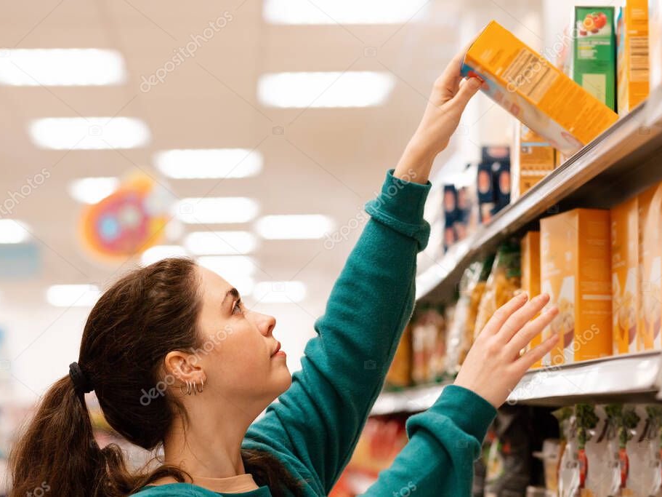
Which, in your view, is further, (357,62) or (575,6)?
(357,62)

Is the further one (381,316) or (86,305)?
(86,305)

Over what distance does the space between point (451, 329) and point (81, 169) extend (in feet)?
17.2

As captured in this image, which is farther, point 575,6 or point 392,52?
point 392,52

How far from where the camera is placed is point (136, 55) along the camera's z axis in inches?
190

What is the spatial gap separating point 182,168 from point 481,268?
5190mm

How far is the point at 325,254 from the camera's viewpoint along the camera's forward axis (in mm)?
10687

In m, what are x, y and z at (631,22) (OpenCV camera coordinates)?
(0.54, -0.40, 1.39)

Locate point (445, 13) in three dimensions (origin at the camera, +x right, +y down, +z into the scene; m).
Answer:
(0.61, -1.27, 4.20)

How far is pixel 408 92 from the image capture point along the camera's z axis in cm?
543

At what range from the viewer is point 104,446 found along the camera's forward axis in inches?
62.0

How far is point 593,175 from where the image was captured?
1302 millimetres

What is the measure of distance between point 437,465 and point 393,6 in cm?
353

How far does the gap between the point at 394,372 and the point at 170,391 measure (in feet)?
6.58

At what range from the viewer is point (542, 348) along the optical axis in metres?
1.17

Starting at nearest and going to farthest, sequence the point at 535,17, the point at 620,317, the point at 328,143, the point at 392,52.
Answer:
the point at 620,317, the point at 535,17, the point at 392,52, the point at 328,143

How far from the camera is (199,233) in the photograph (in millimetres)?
9421

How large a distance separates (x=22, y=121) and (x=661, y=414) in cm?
553

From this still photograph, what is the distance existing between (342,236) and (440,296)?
478 centimetres

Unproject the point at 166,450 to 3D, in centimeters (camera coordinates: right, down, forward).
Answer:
(-31, 38, 148)

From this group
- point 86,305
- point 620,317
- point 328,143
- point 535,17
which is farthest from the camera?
point 86,305

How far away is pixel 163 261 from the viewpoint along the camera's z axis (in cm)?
155

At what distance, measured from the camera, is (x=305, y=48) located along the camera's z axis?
4.75 m
